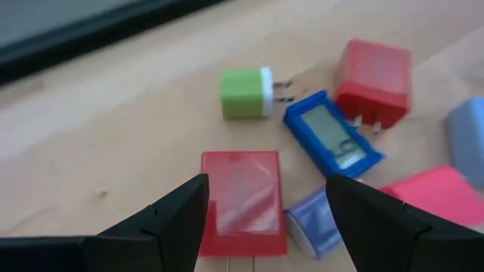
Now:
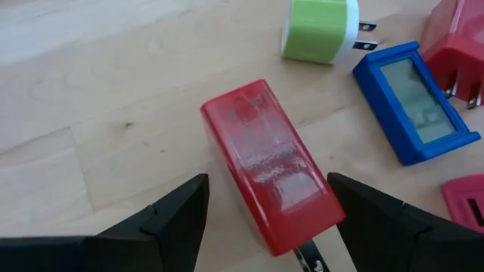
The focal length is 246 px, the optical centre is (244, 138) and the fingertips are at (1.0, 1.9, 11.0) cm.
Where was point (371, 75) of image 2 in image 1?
[294, 122]
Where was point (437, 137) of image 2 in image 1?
[354, 161]
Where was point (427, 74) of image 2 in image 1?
[338, 113]
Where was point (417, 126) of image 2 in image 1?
[337, 155]
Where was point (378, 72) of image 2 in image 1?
[299, 119]
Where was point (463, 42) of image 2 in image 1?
[356, 87]
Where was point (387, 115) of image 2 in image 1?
[313, 151]
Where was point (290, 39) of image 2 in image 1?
[224, 106]
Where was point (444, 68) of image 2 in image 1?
[347, 108]
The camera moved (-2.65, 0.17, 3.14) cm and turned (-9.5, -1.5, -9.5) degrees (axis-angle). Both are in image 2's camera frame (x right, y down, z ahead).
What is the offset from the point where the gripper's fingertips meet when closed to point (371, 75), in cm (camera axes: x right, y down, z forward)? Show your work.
Match in image 1: (294, 122)
Lens distortion: small
Corrected for the turn = (294, 122) rotated by (9.5, 1.5, 9.5) degrees = (307, 90)
Parallax in x = 307 - 371 = -64 px
Pixels from centre = 307 - 244 = 63 px
Depth = (focal length · move right - pixels from centre · move ahead) / parallax = (246 · (-2.65) - 63 · 3.14) / (-64) = (-651.9 - 197.82) / (-64) = -849.72 / (-64) = 13.3 cm
Right of the camera ≈ 7.0 cm
Down from the camera ≈ -3.5 cm
From the fingertips = (right, down, depth) - fingertips = (7.0, -3.5, 13.3) - (1.0, 1.9, 11.0) = (6.0, -5.4, 2.3) cm
Would the fingertips close on that exact spot? no
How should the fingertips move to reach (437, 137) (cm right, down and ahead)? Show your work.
Match in image 1: (354, 161)
Lens distortion: small
Corrected for the turn = (354, 161) rotated by (9.5, 1.5, 9.5) degrees = (359, 139)
Parallax in x = 359 - 437 = -78 px
Pixels from centre = 359 - 244 = 115 px
Depth = (focal length · move right - pixels from centre · move ahead) / parallax = (246 · (-2.65) - 115 · 3.14) / (-78) = (-651.9 - 361.1) / (-78) = -1013 / (-78) = 13.0 cm
Right of the camera ≈ 10.4 cm
Down from the camera ≈ -0.1 cm
From the fingertips = (right, down, depth) - fingertips = (10.4, -0.1, 13.0) - (1.0, 1.9, 11.0) = (9.4, -2.0, 2.0) cm
Would the fingertips close on that exact spot? no
